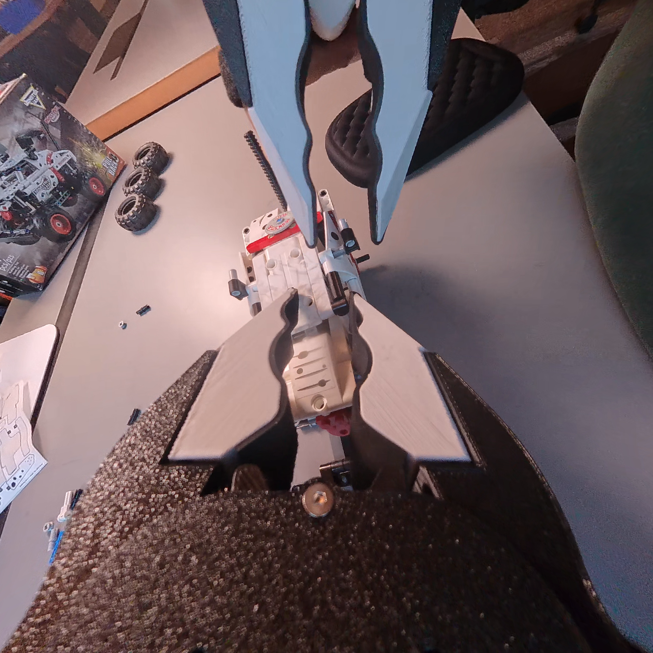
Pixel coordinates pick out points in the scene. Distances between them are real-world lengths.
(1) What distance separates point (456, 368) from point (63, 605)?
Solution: 195 millimetres.
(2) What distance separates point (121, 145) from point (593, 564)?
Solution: 820 millimetres.
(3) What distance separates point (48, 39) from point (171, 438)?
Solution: 3849 millimetres.
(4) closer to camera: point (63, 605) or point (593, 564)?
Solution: Point (63, 605).
